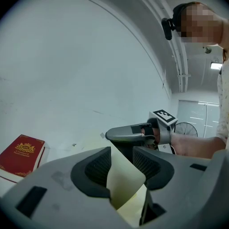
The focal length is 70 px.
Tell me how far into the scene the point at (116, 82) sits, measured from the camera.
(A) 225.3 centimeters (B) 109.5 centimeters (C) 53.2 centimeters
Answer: (C)
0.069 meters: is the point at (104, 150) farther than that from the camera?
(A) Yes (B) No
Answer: (A)
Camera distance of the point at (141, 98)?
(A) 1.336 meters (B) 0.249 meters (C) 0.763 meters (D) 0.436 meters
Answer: (C)
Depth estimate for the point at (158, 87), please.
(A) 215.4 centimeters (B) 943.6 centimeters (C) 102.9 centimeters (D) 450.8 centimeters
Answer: (C)
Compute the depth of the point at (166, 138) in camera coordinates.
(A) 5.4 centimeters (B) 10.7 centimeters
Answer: (B)
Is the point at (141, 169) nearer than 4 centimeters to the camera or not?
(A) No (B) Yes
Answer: (A)
